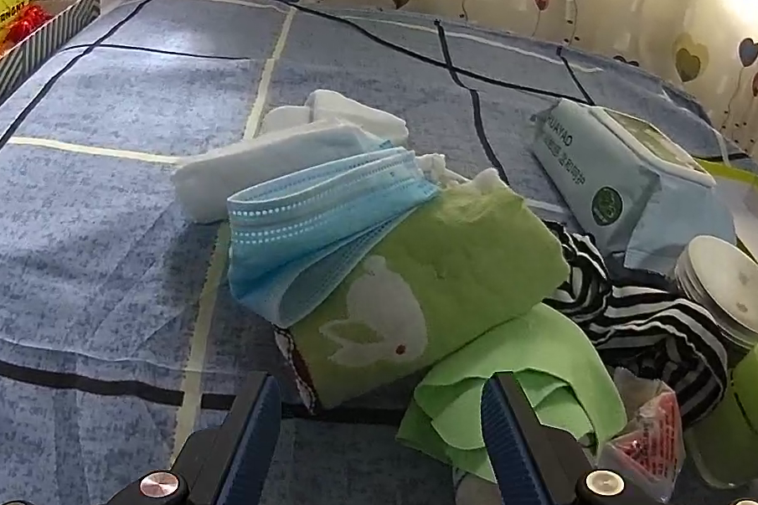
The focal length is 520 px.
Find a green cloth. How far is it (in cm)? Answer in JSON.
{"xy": [470, 260], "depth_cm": 18.7}
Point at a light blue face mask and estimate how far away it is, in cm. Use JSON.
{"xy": [306, 226], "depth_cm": 16.1}
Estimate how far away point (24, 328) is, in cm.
17.9
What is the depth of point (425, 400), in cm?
17.9
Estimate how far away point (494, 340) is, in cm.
17.9
